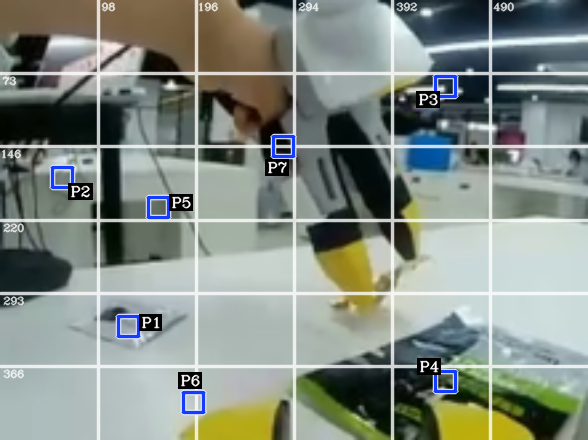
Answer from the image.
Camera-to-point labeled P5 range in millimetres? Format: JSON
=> {"estimate_mm": 1961}
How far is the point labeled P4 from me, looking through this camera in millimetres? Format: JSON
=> {"estimate_mm": 206}
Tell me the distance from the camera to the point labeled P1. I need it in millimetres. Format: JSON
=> {"estimate_mm": 283}
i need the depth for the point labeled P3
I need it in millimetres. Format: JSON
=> {"estimate_mm": 5123}
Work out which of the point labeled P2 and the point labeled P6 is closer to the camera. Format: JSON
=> {"estimate": "point labeled P6"}
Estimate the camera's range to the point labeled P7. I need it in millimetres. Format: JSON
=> {"estimate_mm": 268}
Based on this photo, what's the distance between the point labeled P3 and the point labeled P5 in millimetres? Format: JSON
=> {"estimate_mm": 4386}
